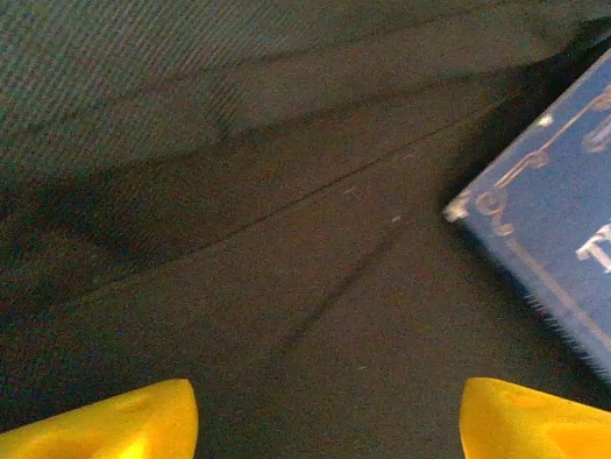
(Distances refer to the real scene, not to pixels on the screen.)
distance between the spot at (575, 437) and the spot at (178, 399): 68 mm
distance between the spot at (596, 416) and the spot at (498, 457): 17 mm
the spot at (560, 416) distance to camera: 71 mm
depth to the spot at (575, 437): 69 mm
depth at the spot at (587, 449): 70 mm
